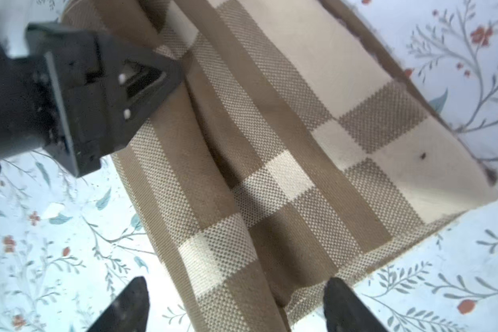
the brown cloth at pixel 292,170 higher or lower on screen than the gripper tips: higher
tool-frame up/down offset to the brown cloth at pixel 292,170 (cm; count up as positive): -2
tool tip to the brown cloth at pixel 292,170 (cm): 12
